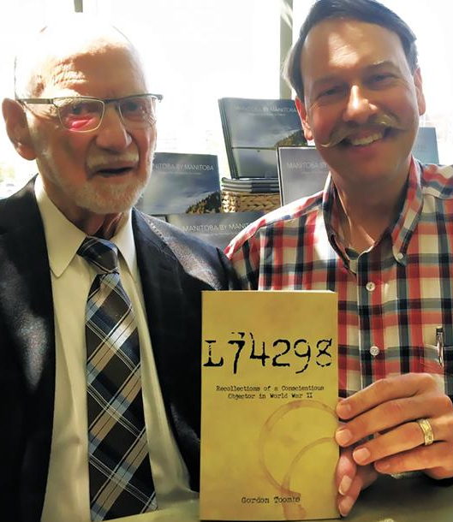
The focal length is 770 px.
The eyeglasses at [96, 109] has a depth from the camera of 0.742 m.
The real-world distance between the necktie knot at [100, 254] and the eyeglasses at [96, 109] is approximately 0.140 m.
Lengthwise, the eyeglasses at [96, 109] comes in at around 0.132 m.
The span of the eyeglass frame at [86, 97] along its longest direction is 0.141 m.
